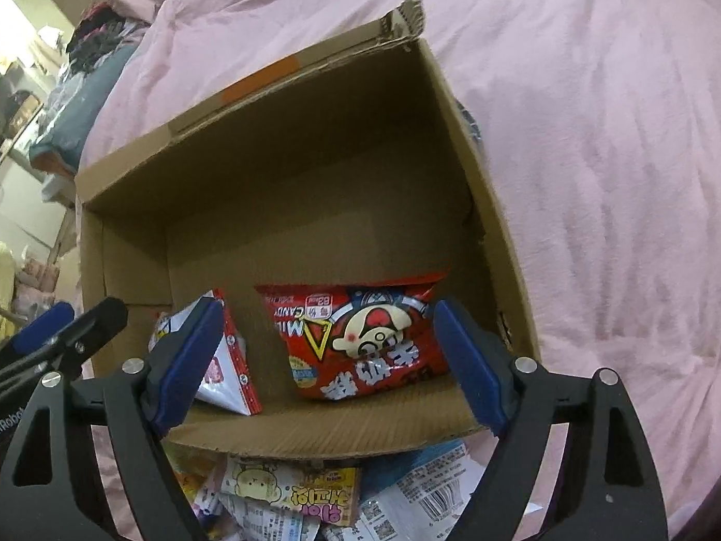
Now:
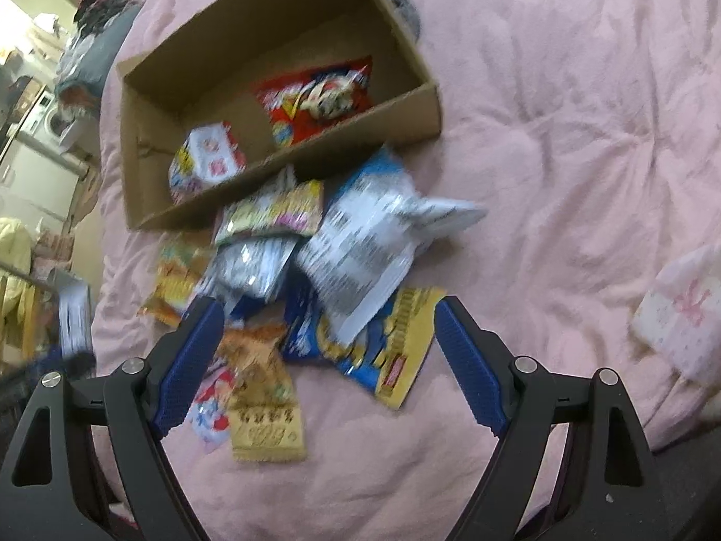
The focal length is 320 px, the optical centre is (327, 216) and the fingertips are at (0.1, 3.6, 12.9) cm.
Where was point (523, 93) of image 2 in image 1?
[606, 304]
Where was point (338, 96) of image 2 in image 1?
[388, 335]
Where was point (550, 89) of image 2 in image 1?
[639, 303]
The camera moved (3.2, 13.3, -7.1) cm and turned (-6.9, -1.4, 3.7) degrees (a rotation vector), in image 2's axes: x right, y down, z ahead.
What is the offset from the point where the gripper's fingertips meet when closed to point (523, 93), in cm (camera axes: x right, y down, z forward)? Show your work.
Match in image 1: (606, 304)
Lens distortion: too large to triangulate
Depth by eye ≈ 21.8 cm
Right of the camera ≈ 16.4 cm
Down from the camera ≈ -10.3 cm
Offset = (right, down, depth) − fingertips = (16.4, -10.3, 21.8) − (0.1, 3.6, 12.9) = (16.3, -13.9, 8.9) cm
Between the fingers? no
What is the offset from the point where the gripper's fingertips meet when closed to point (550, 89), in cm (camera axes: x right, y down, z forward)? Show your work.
Match in image 1: (639, 303)
Lens distortion: too large to triangulate
Depth by eye ≈ 20.1 cm
Right of the camera ≈ 18.4 cm
Down from the camera ≈ -10.5 cm
Offset = (right, down, depth) − fingertips = (18.4, -10.5, 20.1) − (0.1, 3.6, 12.9) = (18.3, -14.1, 7.2) cm
Between the fingers? no
